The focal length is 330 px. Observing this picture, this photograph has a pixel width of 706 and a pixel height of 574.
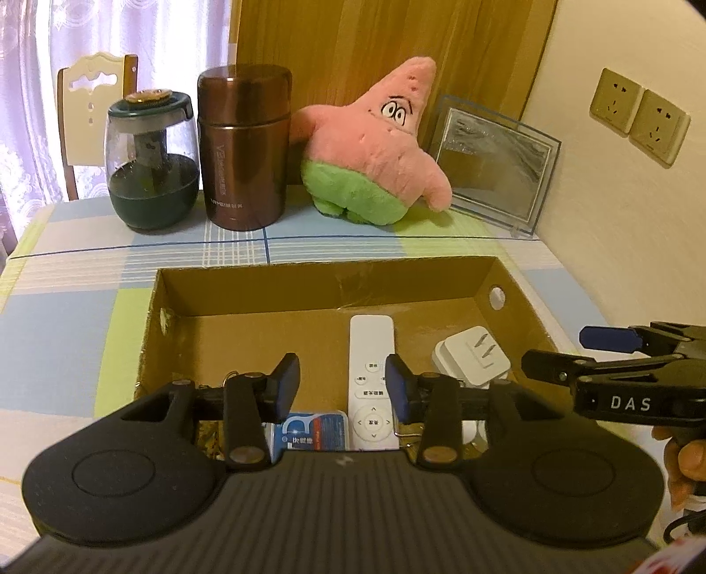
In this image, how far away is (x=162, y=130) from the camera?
297 mm

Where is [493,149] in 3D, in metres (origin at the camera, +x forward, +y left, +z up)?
(0.455, -0.234, 0.206)

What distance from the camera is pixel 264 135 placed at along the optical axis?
0.333 m

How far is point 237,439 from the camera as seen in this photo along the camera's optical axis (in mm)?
66

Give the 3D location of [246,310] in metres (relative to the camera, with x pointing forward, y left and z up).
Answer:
(0.299, 0.091, -0.028)

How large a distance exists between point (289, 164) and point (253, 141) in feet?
0.344

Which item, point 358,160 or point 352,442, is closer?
point 352,442

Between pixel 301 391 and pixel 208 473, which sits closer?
pixel 208 473

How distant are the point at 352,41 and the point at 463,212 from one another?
318mm

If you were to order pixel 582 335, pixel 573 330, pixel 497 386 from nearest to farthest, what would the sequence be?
pixel 497 386, pixel 582 335, pixel 573 330

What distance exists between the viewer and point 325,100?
0.409 metres

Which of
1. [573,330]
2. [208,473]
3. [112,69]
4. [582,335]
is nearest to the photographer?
[208,473]

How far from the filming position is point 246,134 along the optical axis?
0.321 meters

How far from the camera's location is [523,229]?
1.622 feet

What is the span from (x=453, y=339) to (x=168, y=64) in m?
1.295

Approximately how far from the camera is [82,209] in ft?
1.209

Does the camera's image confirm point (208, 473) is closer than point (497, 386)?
Yes

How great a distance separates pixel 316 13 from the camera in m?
0.317

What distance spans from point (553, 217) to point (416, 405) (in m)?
0.530

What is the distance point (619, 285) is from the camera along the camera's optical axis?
365mm

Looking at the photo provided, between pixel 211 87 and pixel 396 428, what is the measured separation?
36.7 cm

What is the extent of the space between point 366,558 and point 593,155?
56.7cm

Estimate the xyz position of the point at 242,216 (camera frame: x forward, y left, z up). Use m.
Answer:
(0.384, 0.124, 0.078)
